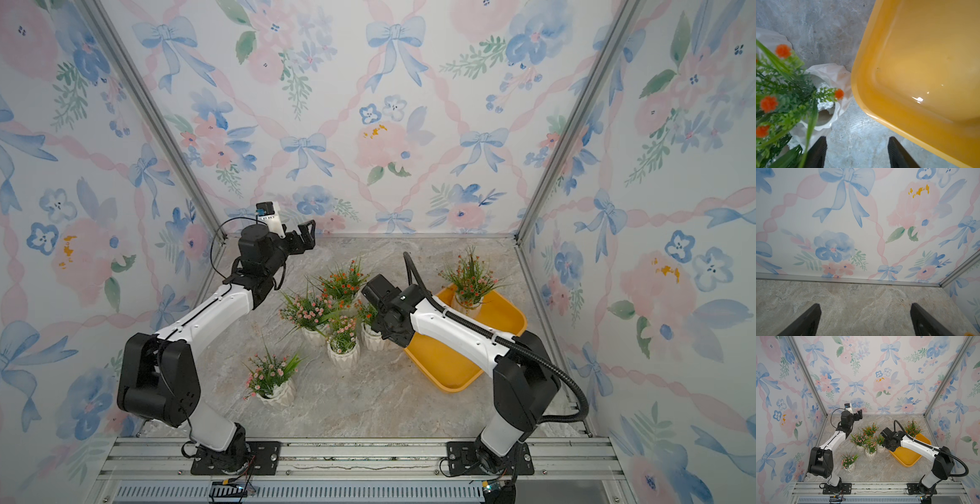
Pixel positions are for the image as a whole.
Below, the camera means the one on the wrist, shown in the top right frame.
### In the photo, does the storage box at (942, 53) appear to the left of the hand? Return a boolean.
False

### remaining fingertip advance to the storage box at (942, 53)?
About 11.3 centimeters along the axis.

